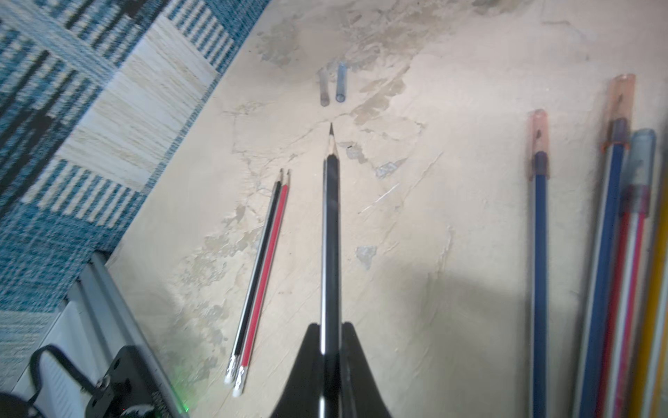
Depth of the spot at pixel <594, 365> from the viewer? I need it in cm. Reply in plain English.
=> The depth is 11 cm.
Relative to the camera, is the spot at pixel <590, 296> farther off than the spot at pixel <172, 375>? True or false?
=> false
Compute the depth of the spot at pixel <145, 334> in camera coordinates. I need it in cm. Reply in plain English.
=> 26 cm.
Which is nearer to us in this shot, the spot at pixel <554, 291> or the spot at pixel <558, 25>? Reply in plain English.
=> The spot at pixel <554, 291> is the nearer one.
